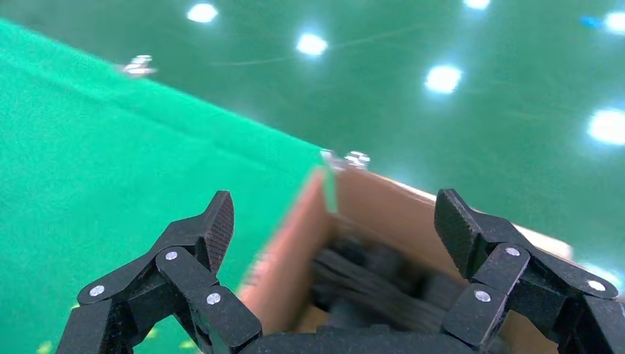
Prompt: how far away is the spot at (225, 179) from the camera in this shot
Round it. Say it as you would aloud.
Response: Fifty-one centimetres.

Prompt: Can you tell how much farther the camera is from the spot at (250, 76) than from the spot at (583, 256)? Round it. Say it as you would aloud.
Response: Seventeen centimetres.

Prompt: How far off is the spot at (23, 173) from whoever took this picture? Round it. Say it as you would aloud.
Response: Fifty-five centimetres.

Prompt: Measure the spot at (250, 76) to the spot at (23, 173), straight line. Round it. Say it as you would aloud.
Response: Forty-three centimetres.

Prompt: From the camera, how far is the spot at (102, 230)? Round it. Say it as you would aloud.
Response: Forty-nine centimetres.

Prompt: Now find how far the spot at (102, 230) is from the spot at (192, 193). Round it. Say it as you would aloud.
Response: Fifteen centimetres.

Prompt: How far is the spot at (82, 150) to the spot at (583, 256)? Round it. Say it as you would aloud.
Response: Seventy-nine centimetres.

